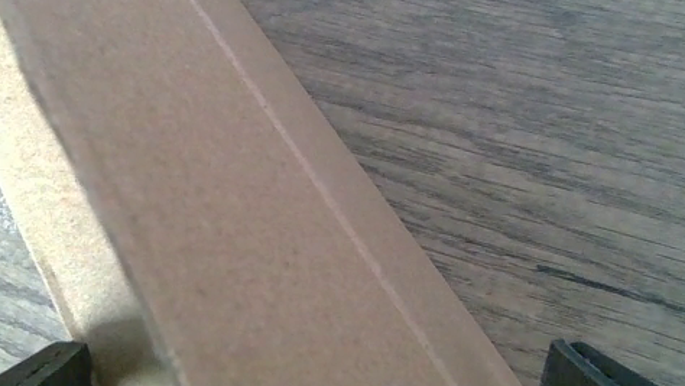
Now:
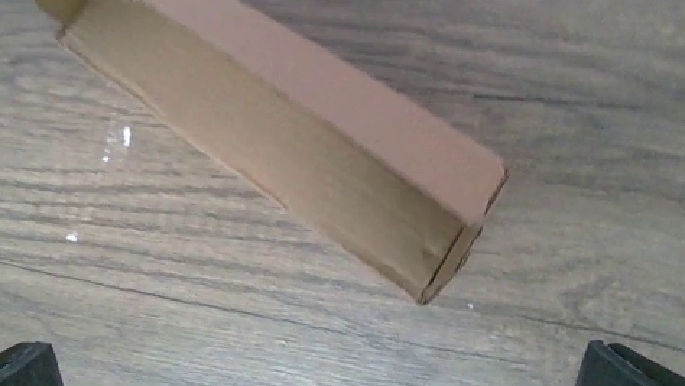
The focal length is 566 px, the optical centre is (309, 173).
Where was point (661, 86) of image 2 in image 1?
out of view
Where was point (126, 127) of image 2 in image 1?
hidden
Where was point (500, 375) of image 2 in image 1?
out of view
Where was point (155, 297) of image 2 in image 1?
out of view
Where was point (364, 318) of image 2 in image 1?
out of view
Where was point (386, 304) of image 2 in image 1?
out of view
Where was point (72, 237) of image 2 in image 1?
out of view
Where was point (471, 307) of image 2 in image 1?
out of view
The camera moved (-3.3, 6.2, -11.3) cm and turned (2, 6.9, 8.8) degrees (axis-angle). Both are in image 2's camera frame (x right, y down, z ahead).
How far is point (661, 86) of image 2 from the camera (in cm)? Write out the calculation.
Same point in image 1: out of view, so can't triangulate
Depth by eye ≈ 26.2 cm
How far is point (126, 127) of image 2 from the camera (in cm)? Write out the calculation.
Same point in image 1: hidden, so can't triangulate
Depth by eye ≈ 31.9 cm
